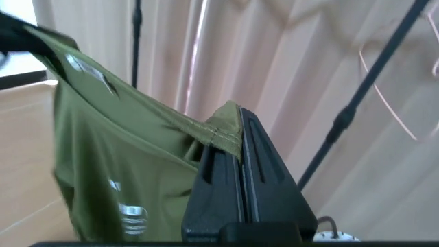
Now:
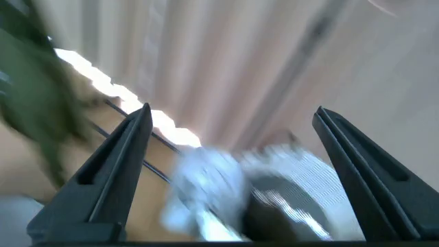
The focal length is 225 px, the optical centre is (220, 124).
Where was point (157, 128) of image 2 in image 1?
hidden
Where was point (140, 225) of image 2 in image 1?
out of view
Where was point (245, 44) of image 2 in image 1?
[273, 121]
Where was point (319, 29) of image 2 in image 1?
[344, 122]
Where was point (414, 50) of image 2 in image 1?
out of view
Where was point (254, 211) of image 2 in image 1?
out of view
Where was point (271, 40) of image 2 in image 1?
[298, 116]
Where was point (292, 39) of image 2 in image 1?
[320, 115]
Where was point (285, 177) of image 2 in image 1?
out of view
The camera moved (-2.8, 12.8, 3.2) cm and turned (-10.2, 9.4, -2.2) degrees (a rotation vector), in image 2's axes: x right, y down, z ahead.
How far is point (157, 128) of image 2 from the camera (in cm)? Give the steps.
Same point in image 1: hidden, so can't triangulate
Depth ≈ 117.7 cm
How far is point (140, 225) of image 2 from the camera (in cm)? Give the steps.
Same point in image 1: out of view, so can't triangulate
Depth ≈ 83.8 cm
